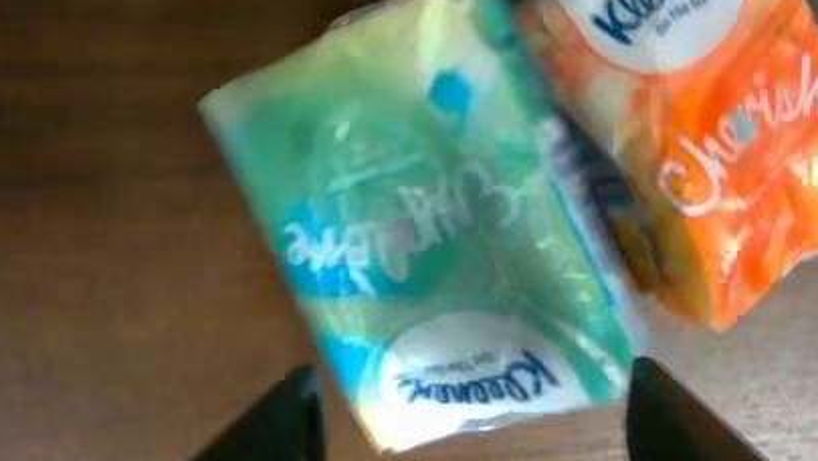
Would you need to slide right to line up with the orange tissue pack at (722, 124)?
yes
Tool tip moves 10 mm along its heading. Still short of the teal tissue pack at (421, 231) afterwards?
yes
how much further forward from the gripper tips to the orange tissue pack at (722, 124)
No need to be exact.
Approx. 4 cm.
